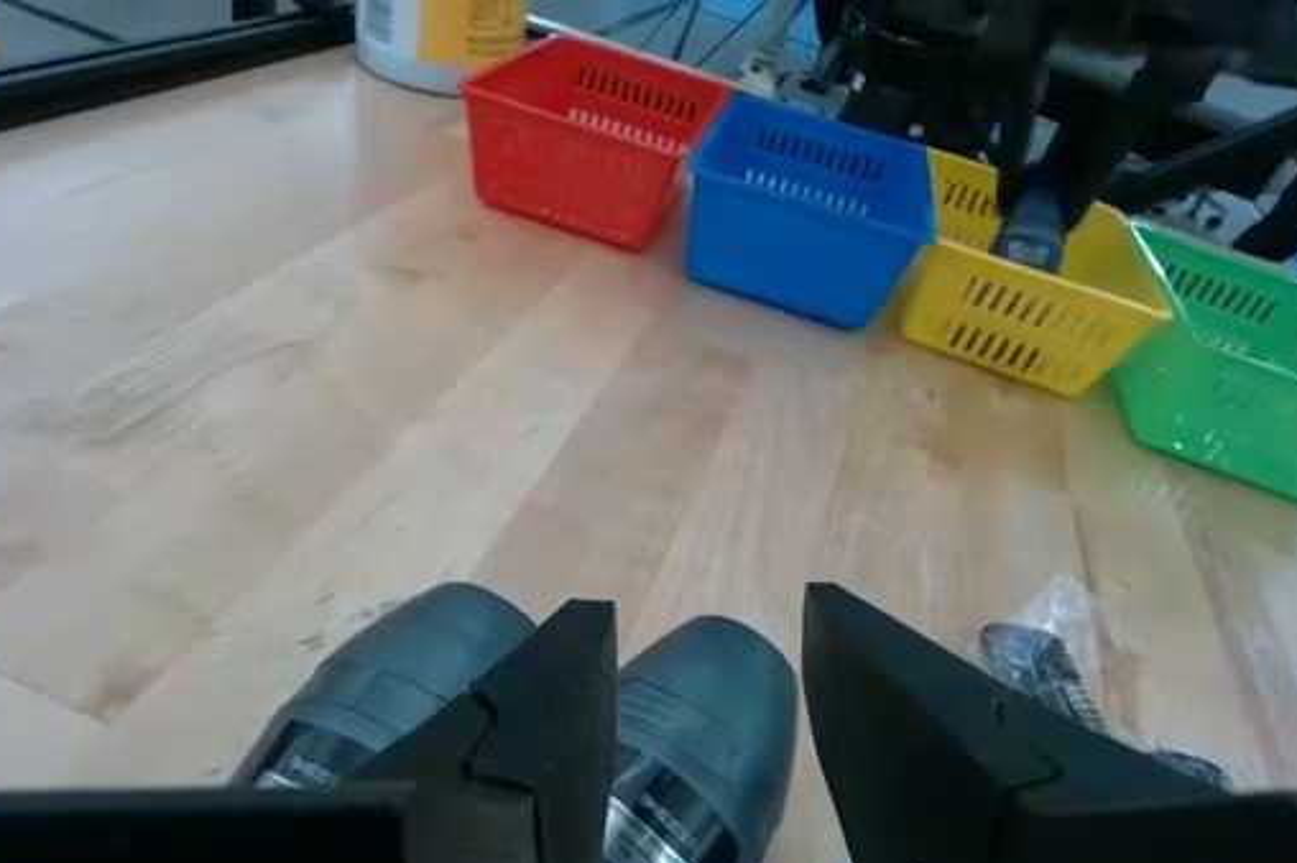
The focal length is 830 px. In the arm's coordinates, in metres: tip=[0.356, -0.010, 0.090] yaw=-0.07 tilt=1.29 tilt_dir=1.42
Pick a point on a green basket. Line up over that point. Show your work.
Green basket: at (1270, 394)
Spot straight below the gripper: below the picture
Offset right in the picture ≈ 0.259 m
Offset up in the picture ≈ 0.203 m
Picture right, in the arm's axes = (cos(yaw), sin(yaw)) = (cos(-0.07), sin(-0.07)) = (0.998, -0.070)
Picture up, in the arm's axes = (-sin(yaw), cos(yaw)) = (0.070, 0.998)
Move = offset right * picture right + offset up * picture up = 0.259 * (0.998, -0.070) + 0.203 * (0.070, 0.998) = (0.273, 0.184) m
New position = tip + move = (0.356, -0.010) + (0.273, 0.184) = (0.629, 0.174) m
Length of the move = sqrt(0.273^2 + 0.184^2) = 0.329 m
Lined up before the move (within 0.02 m)? 0.329 >= 0.02, so no
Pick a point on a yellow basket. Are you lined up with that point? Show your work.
Yellow basket: at (1042, 328)
Spot straight below the gripper: below the picture
Offset right in the picture ≈ 0.192 m
Offset up in the picture ≈ 0.259 m
Picture right, in the arm's axes = (cos(yaw), sin(yaw)) = (cos(-0.07), sin(-0.07)) = (0.998, -0.070)
Picture up, in the arm's axes = (-sin(yaw), cos(yaw)) = (0.070, 0.998)
Move = offset right * picture right + offset up * picture up = 0.192 * (0.998, -0.070) + 0.259 * (0.070, 0.998) = (0.210, 0.245) m
New position = tip + move = (0.356, -0.010) + (0.210, 0.245) = (0.566, 0.235) m
Length of the move = sqrt(0.210^2 + 0.245^2) = 0.323 m
Lined up (within 0.02 m)? 0.323 >= 0.02, so no
